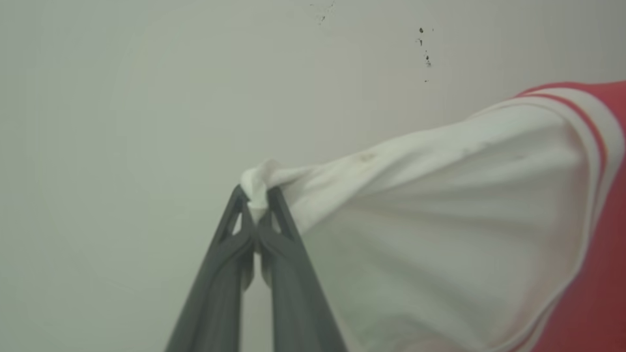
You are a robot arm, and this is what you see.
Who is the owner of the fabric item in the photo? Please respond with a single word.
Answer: Unknown
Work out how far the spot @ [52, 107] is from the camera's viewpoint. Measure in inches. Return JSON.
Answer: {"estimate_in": 10.3}
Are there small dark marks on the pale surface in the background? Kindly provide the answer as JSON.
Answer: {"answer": "yes"}
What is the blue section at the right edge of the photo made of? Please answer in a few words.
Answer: It is red, apparently fabric.
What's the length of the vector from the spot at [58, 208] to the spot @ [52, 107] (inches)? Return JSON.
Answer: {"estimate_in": 3.7}
